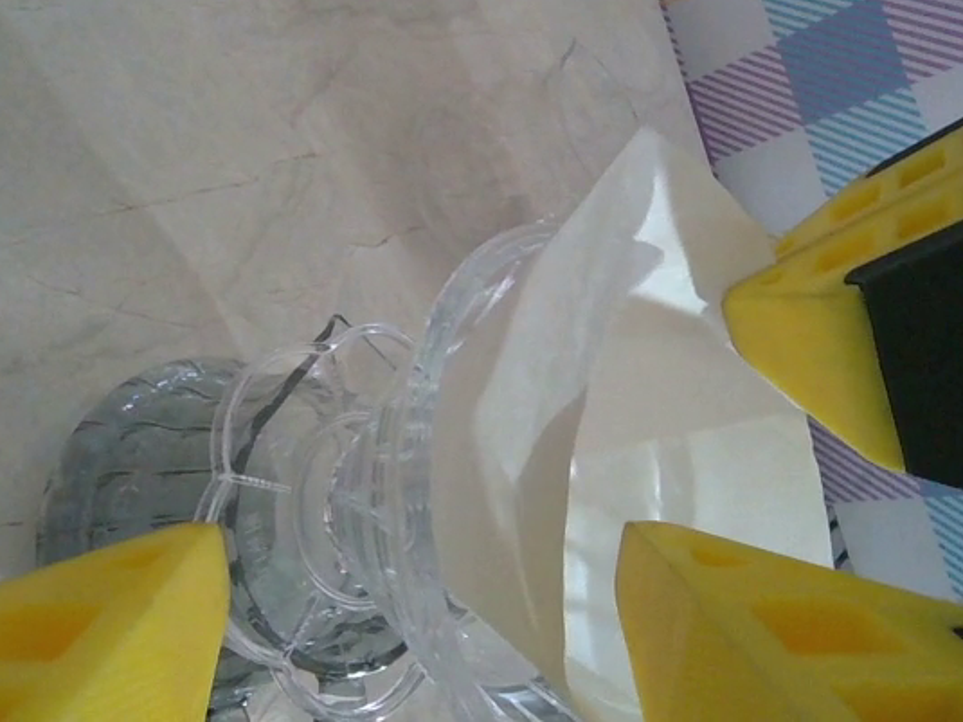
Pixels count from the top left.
What distance lies between the filter seen at (643,398) and the tips of the gripper in cm?
About 6.7 centimeters.

